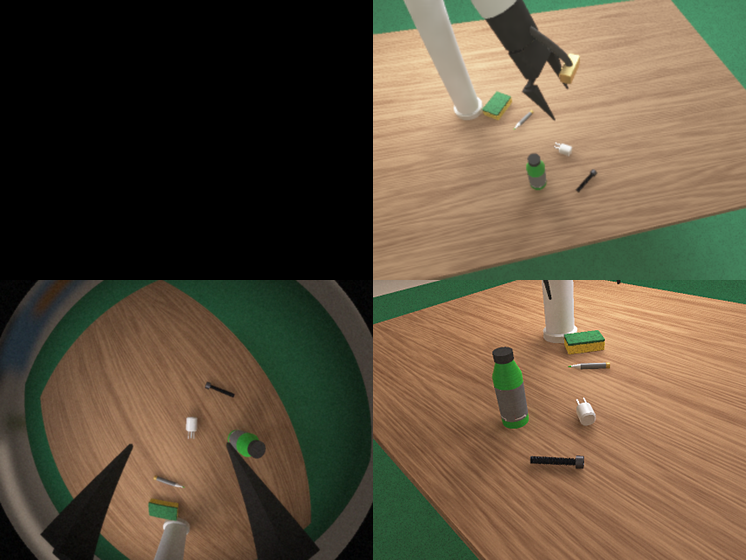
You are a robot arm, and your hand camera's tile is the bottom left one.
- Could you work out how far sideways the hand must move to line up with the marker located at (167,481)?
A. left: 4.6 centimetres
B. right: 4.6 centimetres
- A.
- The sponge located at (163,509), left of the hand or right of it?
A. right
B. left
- B.
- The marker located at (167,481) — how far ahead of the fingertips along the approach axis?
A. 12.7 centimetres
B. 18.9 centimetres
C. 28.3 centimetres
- A.
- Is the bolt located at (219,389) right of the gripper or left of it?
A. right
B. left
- A.
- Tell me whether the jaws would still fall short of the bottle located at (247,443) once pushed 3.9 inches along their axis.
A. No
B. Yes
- A.
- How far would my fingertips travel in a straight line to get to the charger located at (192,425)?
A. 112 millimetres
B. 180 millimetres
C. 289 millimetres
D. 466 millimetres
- B.
